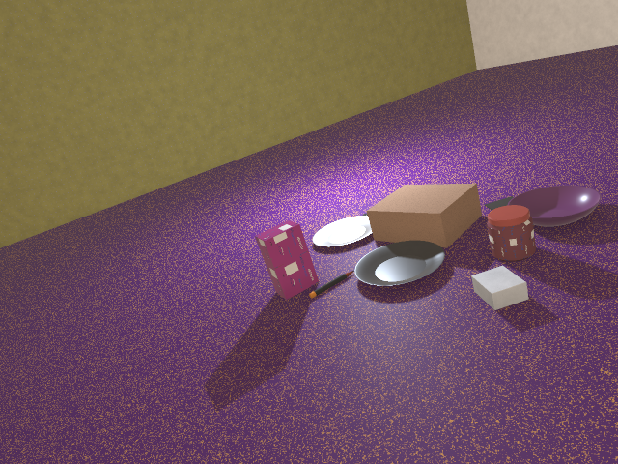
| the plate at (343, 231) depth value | 128.2 centimetres. |
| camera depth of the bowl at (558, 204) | 100.6 centimetres. |
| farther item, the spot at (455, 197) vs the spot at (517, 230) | The spot at (455, 197). |
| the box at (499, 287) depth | 73.1 centimetres. |
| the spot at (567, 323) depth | 65.4 centimetres. |
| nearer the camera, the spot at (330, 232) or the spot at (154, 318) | The spot at (154, 318). |
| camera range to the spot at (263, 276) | 116.4 centimetres. |
